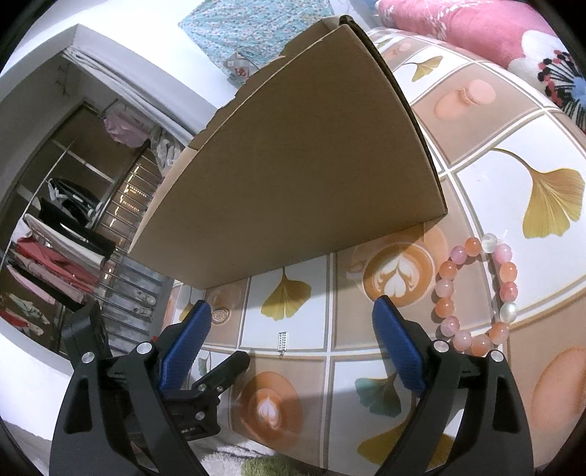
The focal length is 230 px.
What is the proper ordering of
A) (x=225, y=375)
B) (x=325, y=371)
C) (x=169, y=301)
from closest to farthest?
(x=325, y=371), (x=225, y=375), (x=169, y=301)

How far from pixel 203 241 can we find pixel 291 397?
0.424 ft

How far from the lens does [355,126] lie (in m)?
0.074

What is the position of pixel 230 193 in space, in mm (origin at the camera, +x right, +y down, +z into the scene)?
(-31, -25, 113)

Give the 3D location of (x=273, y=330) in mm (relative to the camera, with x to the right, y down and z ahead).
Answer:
(-14, 69, 168)

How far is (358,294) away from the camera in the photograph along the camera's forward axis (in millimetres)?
132

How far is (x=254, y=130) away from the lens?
79 mm

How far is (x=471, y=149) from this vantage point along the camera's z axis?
0.334 feet

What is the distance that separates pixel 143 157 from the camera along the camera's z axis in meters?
2.231

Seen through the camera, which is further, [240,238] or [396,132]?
[240,238]

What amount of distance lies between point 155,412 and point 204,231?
124 mm

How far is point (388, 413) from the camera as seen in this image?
82mm

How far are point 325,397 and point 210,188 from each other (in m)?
0.136

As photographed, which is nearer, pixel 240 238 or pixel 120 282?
pixel 240 238

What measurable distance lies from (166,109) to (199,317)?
2019mm

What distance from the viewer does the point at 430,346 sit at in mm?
67

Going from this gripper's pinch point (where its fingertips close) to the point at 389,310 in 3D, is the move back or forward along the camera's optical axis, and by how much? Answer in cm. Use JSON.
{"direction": "back", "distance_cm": 3.4}

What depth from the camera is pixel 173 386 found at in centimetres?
6.2

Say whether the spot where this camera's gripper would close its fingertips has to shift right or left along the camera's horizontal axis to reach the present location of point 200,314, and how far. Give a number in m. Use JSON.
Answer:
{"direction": "left", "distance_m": 0.044}

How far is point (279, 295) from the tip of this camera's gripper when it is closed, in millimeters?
53

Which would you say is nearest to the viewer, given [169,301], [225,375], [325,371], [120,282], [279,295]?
[325,371]

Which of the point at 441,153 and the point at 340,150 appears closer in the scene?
the point at 340,150

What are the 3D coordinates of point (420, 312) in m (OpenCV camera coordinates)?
(0.067, 0.037, 0.099)

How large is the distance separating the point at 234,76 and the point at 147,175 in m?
1.581

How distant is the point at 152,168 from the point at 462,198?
3.013 metres

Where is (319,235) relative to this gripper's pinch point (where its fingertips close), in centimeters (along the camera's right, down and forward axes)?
(1.7, -4.1, 1.3)

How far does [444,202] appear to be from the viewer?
0.337 feet
